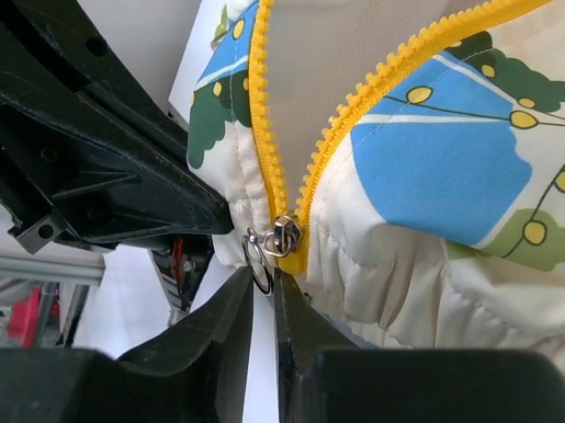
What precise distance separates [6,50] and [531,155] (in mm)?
165

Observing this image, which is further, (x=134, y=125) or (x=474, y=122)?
(x=134, y=125)

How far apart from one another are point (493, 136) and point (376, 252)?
0.04 meters

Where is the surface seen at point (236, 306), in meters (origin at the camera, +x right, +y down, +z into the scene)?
(-0.011, 0.023, 0.106)

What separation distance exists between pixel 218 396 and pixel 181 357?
0.01 m

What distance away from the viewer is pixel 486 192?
92 millimetres

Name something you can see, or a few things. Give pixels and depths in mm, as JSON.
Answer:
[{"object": "metal slider", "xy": [284, 231], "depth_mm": 134}]

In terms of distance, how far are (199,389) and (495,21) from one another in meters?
0.12

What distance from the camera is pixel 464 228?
0.09m

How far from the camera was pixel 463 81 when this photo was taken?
104 mm

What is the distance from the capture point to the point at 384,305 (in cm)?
12.0

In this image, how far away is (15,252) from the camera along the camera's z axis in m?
0.69

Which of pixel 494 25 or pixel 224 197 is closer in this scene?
pixel 494 25

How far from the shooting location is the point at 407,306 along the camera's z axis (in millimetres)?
114

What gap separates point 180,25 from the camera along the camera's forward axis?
0.66 metres

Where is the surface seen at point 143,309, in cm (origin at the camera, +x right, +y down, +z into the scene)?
(-18.2, 12.9, 55.8)

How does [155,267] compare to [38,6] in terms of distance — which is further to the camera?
[155,267]

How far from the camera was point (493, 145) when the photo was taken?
0.09 m
